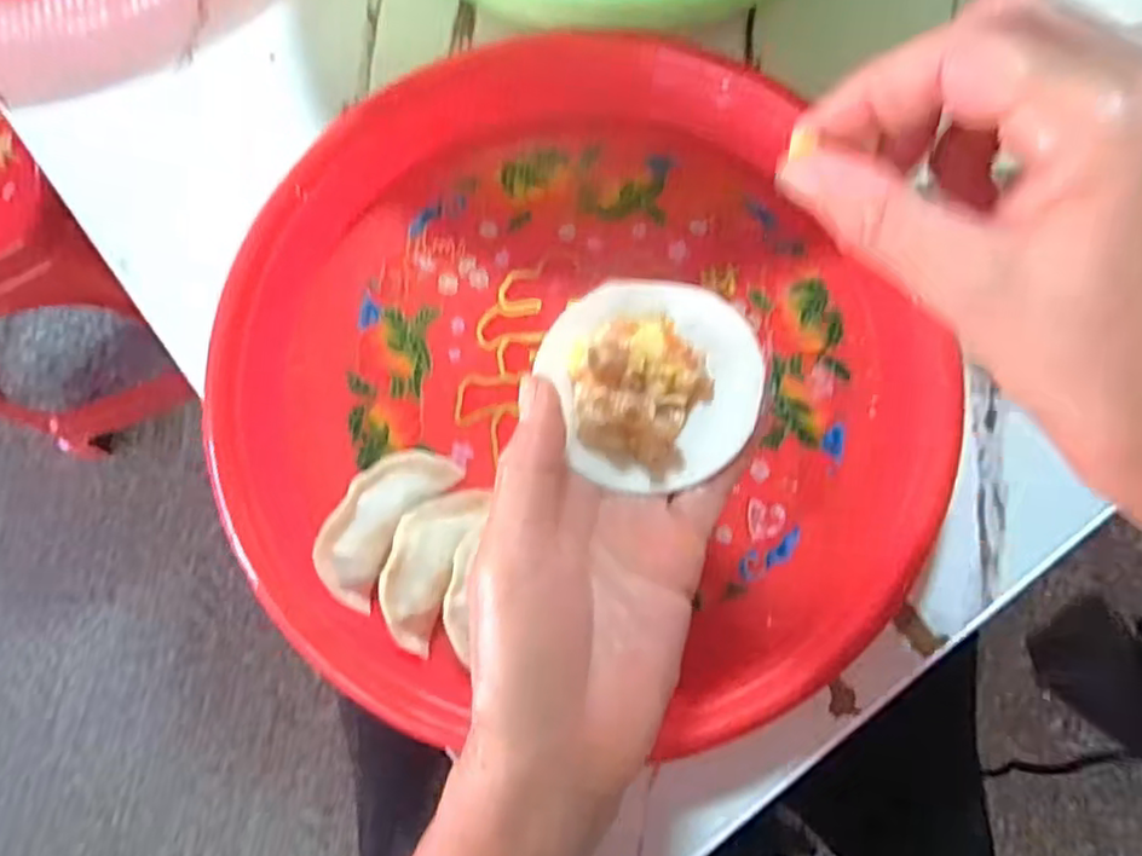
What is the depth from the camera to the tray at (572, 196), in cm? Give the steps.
Edges: (205, 395), (963, 395)
Actual span across the view ≈ 34.0 cm
Span in the image = 963 - 205 = 758 px
Focal length ≈ 790 px
Depth = focal length · actual span / span in the image = 790 · 34.0 / 758 = 35.4 cm
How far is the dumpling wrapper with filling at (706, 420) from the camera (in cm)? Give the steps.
Edges: (532, 374), (767, 374)
Actual span across the view ≈ 7.8 cm
Span in the image = 767 - 532 = 235 px
Depth = focal length · actual span / span in the image = 790 · 7.8 / 235 = 26.2 cm
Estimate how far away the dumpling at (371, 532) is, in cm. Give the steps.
Edges: (434, 452), (334, 597)
Actual span across the view ≈ 7.8 cm
Span in the image = √((434 - 334)² + (597 - 452)²) = 176 px
Depth = focal length · actual span / span in the image = 790 · 7.8 / 176 = 35.0 cm
